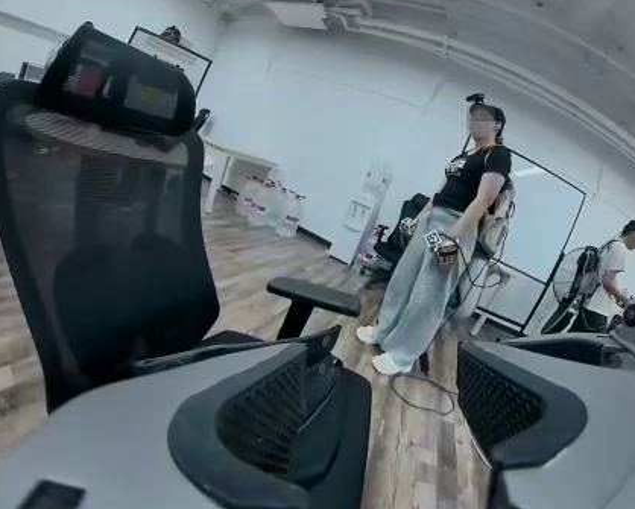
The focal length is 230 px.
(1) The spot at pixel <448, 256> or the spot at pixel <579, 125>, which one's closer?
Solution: the spot at pixel <448, 256>
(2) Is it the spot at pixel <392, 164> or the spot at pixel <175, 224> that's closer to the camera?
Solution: the spot at pixel <175, 224>
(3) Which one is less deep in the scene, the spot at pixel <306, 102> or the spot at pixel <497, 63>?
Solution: the spot at pixel <497, 63>
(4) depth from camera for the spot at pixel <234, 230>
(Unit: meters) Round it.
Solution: 2.6 meters
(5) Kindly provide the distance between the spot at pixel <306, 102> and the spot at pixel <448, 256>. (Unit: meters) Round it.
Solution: 3.1 meters
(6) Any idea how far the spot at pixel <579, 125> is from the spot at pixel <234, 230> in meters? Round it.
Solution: 4.5 meters
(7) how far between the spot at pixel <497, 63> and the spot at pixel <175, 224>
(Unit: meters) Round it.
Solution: 3.0 meters
